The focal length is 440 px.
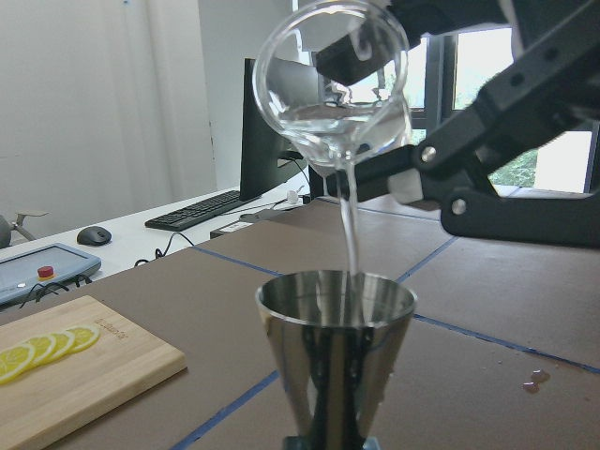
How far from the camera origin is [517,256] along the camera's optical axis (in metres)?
0.731

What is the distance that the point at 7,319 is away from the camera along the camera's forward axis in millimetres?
582

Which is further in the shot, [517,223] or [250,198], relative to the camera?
[250,198]

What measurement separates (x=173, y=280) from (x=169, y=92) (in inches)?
80.23

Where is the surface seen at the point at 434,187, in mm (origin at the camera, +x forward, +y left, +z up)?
(134, -41, 12)

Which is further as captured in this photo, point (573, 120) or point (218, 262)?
point (218, 262)

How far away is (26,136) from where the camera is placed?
7.545 feet

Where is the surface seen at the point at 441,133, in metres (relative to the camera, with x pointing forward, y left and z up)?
(0.127, -0.041, 0.027)

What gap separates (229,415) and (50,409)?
0.530 ft

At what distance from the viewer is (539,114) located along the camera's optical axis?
11.3cm

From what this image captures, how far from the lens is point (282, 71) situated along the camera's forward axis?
13.5 cm

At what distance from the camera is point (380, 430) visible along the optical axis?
1.233ft

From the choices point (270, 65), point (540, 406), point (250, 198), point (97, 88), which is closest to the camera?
point (270, 65)

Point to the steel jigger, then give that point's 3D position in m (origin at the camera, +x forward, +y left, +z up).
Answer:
(337, 356), at (0.127, -0.011, -0.038)

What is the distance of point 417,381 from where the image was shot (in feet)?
1.434

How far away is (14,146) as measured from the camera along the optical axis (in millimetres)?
2260

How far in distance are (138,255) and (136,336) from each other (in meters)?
0.636

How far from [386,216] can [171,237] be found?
0.611 m

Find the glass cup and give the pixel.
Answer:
(330, 89)
